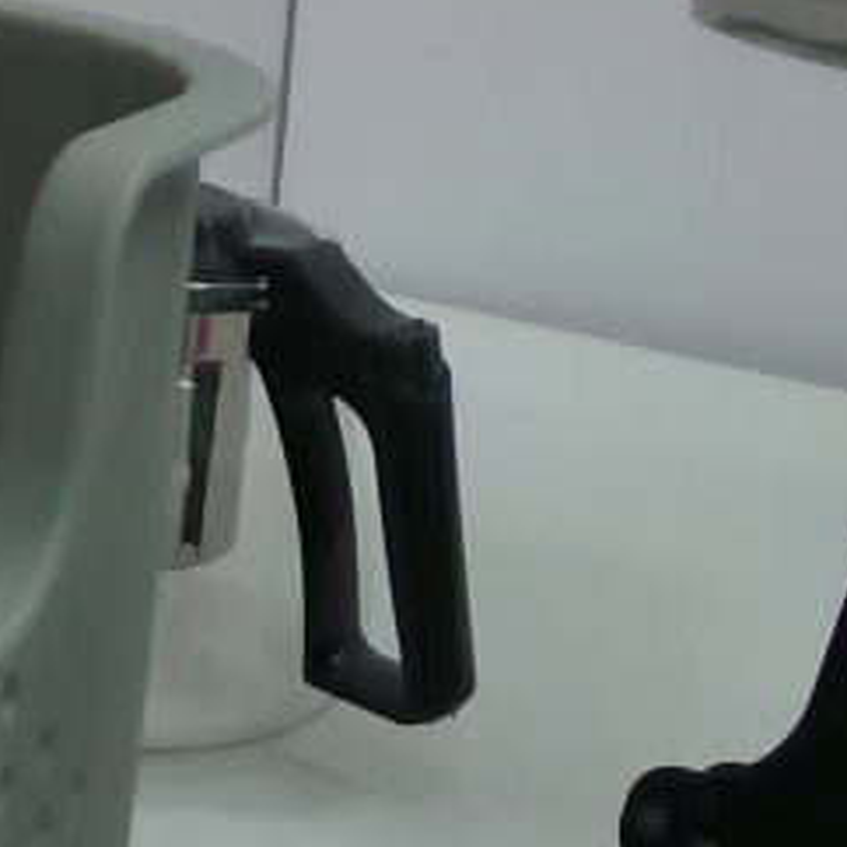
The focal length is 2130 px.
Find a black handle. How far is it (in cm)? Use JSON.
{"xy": [334, 348], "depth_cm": 45.0}
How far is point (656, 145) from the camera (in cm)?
83.1
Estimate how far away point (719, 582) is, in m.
0.63
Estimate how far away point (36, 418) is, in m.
0.19
